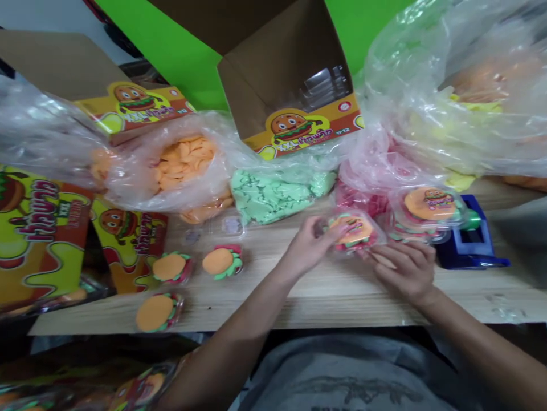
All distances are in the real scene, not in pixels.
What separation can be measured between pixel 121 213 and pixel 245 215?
0.225 meters

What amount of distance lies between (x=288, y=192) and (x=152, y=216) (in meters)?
0.321

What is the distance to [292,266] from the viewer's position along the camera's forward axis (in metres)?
0.216

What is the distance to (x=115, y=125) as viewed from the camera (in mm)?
408

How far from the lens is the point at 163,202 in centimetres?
35.5

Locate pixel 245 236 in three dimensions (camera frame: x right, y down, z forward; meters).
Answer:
(-0.056, 0.089, 0.405)

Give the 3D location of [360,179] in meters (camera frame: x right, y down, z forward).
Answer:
(0.147, -0.059, 0.283)

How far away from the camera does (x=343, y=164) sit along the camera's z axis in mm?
306

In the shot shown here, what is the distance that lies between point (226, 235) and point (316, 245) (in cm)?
25.3

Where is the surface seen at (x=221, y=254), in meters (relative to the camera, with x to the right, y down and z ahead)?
(-0.091, 0.120, 0.351)

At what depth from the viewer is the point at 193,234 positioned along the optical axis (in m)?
0.443

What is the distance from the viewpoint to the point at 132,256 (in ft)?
1.249

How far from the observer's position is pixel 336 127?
0.261m

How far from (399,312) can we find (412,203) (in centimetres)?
23.0

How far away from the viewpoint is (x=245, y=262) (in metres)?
0.363

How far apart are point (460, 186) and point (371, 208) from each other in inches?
7.59

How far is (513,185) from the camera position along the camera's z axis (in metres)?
0.284

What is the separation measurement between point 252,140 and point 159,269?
0.362 metres
